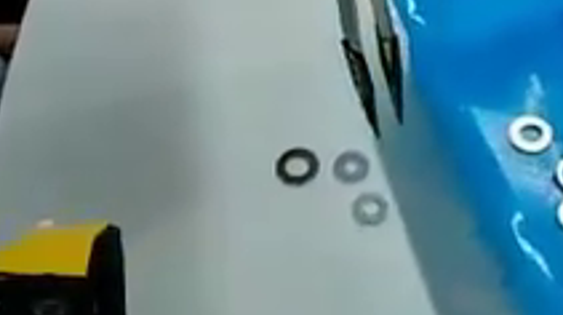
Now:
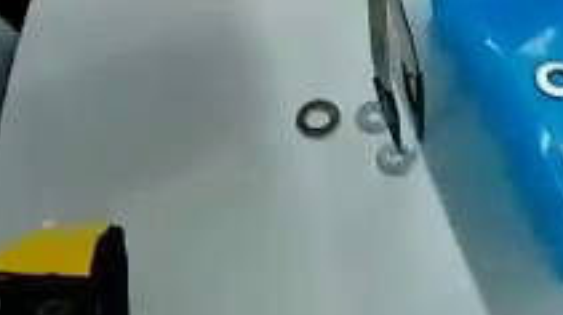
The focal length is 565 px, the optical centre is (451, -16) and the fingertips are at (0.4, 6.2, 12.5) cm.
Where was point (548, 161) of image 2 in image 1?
[517, 216]
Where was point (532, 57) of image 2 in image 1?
[505, 111]
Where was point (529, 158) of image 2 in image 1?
[499, 213]
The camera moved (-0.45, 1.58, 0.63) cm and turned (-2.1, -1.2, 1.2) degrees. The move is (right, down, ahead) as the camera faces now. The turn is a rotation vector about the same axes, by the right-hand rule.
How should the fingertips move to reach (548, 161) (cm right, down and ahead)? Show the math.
In image 1: (517, 216)
Lens distortion: too large to triangulate
Depth by eye ≈ 16.0 cm
Right of the camera ≈ 2.9 cm
Down from the camera ≈ 5.2 cm
From the fingertips = (right, down, depth) - fingertips = (2.9, 5.2, 16.0) - (0.4, 6.2, 12.5) = (2.5, -1.0, 3.5) cm
Between the fingers? no
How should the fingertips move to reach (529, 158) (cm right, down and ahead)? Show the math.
In image 1: (499, 213)
Lens distortion: too large to triangulate
Depth by eye ≈ 18.2 cm
Right of the camera ≈ 2.6 cm
Down from the camera ≈ 5.8 cm
From the fingertips = (right, down, depth) - fingertips = (2.6, 5.8, 18.2) - (0.4, 6.2, 12.5) = (2.2, -0.4, 5.7) cm
Between the fingers? no
